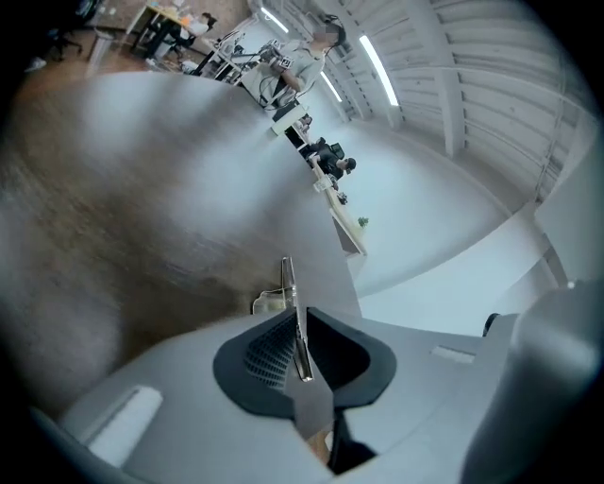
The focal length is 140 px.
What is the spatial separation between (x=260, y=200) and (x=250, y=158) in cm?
12.4

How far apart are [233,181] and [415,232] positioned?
1.99 metres

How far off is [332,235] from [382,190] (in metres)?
2.07

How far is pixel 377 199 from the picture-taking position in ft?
6.78

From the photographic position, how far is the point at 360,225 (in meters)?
1.98

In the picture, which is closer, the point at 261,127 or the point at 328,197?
the point at 261,127

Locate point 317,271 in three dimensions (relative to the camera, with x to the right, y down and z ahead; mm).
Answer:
(37, 75, 319)

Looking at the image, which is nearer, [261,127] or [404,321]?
[261,127]

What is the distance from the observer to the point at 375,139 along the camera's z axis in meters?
2.80

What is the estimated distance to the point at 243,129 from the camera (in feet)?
1.06

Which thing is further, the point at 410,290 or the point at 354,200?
the point at 354,200

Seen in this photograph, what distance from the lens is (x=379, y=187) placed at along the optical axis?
2.15m

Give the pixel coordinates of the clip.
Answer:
(302, 358)

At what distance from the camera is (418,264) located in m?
1.32

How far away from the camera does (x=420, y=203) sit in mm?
1583

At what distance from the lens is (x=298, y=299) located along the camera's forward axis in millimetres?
218

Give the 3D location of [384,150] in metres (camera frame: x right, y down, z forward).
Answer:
(1.740, -1.841, 2.456)

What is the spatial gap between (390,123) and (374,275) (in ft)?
11.35
